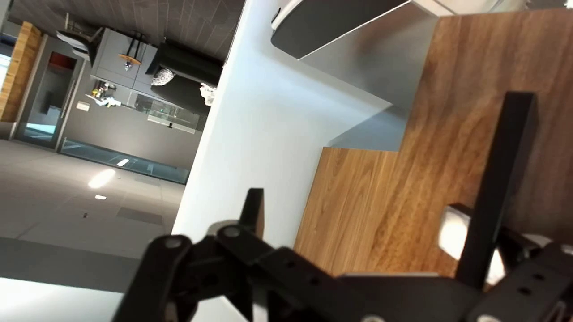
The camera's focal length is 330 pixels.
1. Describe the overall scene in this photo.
The view is tilted, with black gripper parts along the bottom edge and a brown wood-grain surface on the right beside a white panel. A small white object is partly hidden behind the gripper's black bar. On the left, an indoor room can be seen with grey walls, a glass-paned door and a lit ceiling light.
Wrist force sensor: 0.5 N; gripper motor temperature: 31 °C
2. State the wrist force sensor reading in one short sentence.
The wrist force sensor reads 0.5 N.
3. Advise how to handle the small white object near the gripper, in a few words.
Grip gently and lift slowly.
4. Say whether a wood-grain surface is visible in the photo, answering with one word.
Yes
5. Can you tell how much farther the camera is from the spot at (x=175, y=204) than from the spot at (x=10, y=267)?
3.54 m
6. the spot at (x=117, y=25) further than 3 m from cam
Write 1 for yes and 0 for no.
1
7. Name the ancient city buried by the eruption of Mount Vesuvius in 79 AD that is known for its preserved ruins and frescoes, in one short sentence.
The city was Pompeii.
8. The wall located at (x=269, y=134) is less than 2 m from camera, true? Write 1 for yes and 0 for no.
1
